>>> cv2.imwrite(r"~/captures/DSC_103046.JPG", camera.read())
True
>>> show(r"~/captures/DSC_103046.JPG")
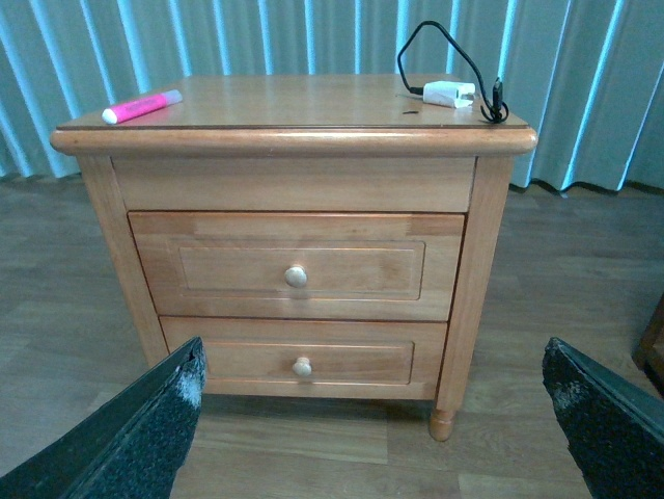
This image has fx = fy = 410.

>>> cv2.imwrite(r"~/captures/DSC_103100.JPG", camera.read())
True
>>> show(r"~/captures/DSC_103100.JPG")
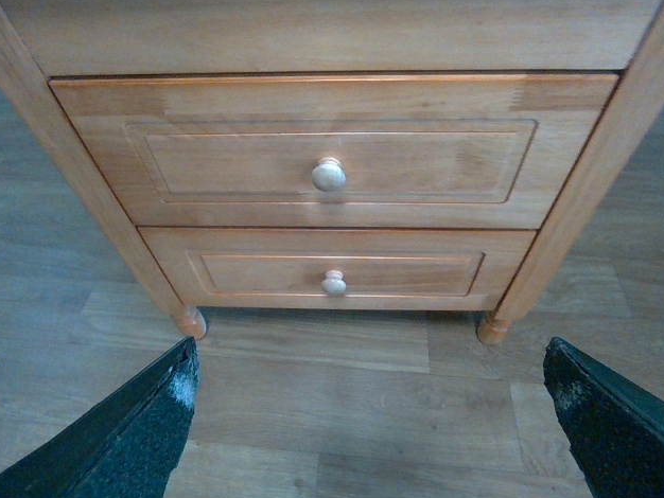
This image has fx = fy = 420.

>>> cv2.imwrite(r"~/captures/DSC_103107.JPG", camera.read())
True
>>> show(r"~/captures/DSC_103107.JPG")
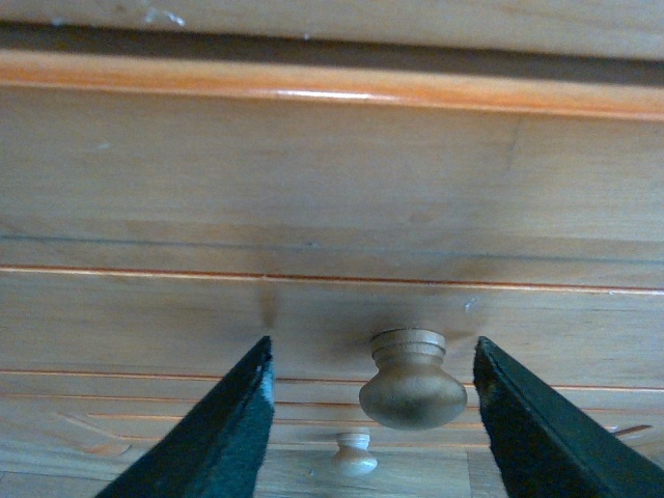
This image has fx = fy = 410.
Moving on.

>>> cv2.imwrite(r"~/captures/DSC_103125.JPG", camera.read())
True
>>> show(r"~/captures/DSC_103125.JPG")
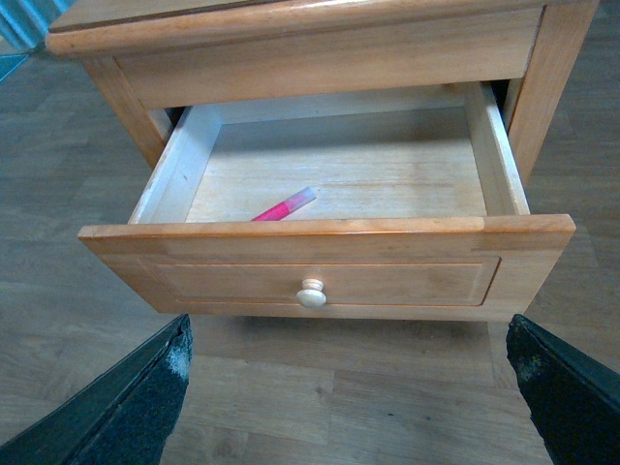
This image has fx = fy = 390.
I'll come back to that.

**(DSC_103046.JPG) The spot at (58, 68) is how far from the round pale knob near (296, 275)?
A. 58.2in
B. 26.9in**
A

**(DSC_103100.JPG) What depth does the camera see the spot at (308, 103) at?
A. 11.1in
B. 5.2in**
A

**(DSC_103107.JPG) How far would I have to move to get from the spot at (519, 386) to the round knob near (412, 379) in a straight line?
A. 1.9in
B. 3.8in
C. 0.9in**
C

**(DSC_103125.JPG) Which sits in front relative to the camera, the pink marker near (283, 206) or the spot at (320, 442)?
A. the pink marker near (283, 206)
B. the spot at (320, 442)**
A

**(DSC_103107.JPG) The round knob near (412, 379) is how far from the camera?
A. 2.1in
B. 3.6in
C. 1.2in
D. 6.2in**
B

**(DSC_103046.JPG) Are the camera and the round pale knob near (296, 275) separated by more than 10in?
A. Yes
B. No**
A

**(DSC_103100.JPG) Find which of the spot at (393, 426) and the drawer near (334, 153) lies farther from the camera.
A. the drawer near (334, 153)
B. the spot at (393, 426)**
B

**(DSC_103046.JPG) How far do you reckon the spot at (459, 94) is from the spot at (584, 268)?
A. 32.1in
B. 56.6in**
A

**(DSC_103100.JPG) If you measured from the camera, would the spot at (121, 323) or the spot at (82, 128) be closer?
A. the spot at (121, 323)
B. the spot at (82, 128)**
B

